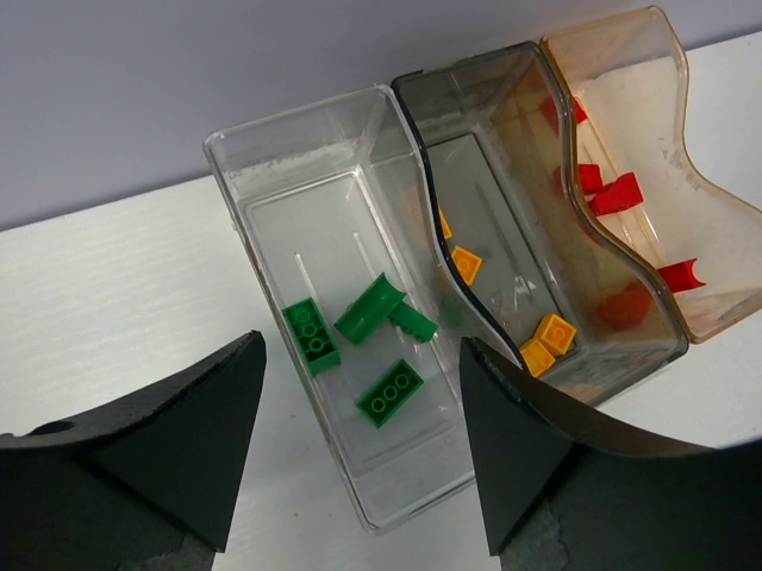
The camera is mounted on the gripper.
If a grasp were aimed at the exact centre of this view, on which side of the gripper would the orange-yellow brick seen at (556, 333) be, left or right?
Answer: Right
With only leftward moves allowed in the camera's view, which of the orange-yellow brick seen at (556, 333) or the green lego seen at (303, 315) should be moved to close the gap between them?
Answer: The orange-yellow brick
